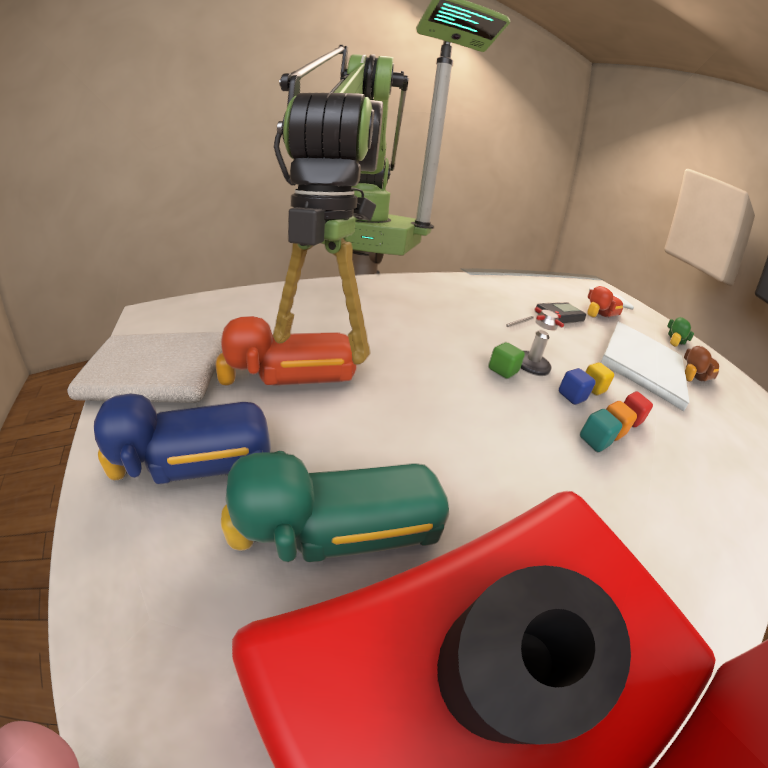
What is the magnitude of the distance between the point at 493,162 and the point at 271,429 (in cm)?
256.2

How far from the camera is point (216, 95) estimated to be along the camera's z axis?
1195 millimetres

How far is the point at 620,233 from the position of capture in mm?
2242

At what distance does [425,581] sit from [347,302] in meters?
0.292

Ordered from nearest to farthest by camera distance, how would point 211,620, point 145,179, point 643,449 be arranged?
point 211,620 → point 643,449 → point 145,179

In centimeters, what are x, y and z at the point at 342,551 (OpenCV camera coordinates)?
(-3.6, 14.5, 27.6)

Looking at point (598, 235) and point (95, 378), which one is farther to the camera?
point (598, 235)

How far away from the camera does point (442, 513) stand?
29.2 cm

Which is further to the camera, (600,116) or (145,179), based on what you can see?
(600,116)

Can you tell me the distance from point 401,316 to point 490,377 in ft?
0.843

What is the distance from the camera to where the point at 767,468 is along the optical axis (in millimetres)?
429

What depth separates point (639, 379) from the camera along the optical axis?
62.9 centimetres

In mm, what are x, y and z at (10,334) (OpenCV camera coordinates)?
(-2282, -302, 1215)

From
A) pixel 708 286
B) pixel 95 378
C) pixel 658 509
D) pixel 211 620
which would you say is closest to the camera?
pixel 211 620

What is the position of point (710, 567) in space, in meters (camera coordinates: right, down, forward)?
(0.444, 0.250, 0.273)

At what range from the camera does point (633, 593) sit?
0.163 metres

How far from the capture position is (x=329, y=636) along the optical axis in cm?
14.5

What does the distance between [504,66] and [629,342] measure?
232.8cm

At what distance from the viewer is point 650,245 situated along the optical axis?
202.6cm

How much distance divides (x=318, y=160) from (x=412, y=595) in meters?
0.365

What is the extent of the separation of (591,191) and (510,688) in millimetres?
3411

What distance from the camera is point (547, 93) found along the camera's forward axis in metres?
1.861

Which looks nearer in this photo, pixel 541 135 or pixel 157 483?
pixel 157 483
